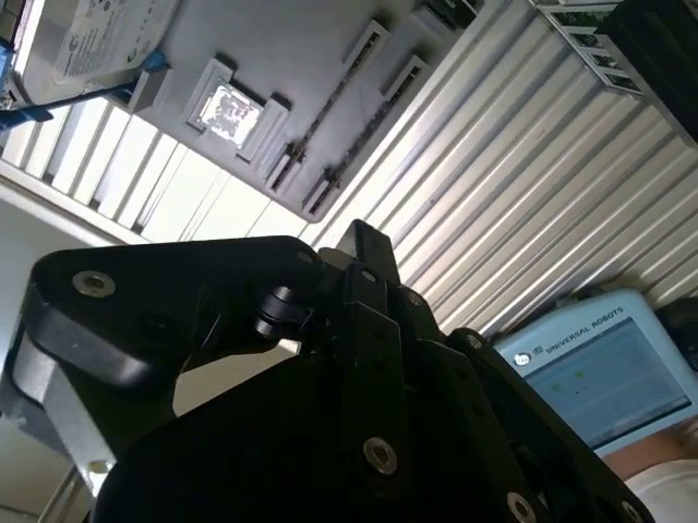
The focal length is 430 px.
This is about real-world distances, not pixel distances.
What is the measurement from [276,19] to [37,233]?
0.968 ft

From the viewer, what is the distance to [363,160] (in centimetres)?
35.1

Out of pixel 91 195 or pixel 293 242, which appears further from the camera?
pixel 91 195

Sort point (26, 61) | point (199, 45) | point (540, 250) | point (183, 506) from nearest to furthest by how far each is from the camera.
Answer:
point (183, 506), point (26, 61), point (199, 45), point (540, 250)

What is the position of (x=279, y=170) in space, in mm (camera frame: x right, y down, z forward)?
(-52, -69, 330)

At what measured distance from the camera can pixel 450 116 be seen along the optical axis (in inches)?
13.40

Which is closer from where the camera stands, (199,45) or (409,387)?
(409,387)

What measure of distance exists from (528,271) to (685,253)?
5.89 inches

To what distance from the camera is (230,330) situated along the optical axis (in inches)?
3.91

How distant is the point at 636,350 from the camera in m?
0.424

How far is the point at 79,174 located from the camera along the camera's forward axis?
1.182 ft

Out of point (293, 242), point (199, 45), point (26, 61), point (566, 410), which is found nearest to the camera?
point (293, 242)

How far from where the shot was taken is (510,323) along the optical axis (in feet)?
1.462

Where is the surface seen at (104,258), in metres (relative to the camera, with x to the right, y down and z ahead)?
(-0.045, 0.000, 0.080)

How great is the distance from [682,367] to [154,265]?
520 millimetres

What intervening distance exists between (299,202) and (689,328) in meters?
0.412

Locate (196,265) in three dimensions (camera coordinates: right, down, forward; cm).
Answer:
(-3.2, 0.1, 9.1)

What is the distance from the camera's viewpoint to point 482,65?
12.68 inches

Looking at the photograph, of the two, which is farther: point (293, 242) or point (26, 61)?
point (26, 61)

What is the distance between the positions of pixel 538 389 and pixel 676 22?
36.9cm

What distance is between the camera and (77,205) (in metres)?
0.373

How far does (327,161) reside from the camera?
348mm

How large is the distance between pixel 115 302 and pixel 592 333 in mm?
443
